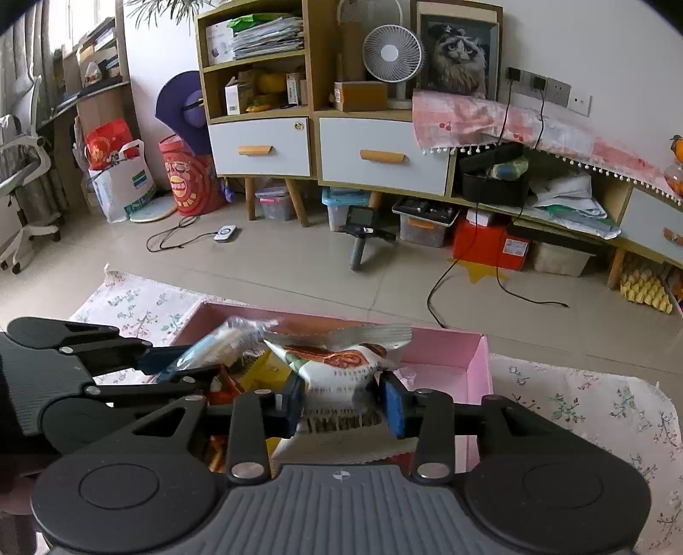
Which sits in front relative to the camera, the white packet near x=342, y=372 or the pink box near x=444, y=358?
The closer one is the white packet.
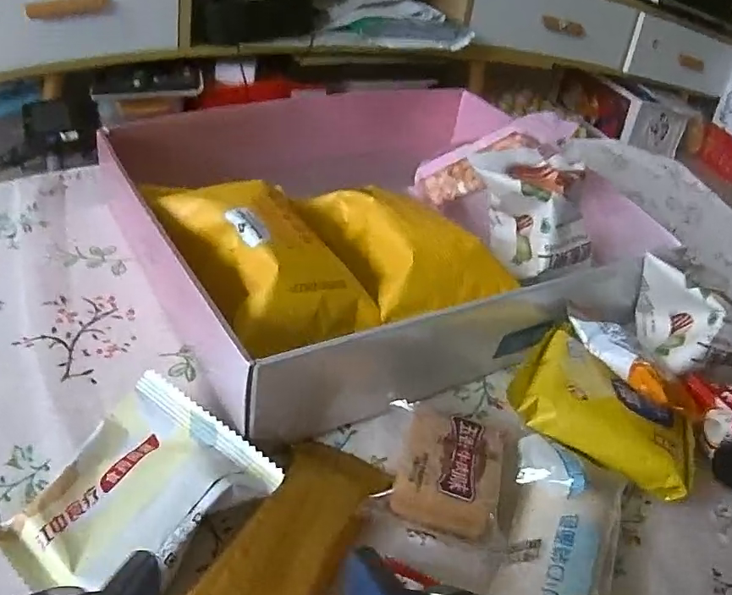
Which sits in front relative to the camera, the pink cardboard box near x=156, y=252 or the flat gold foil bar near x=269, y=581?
The closer one is the flat gold foil bar.
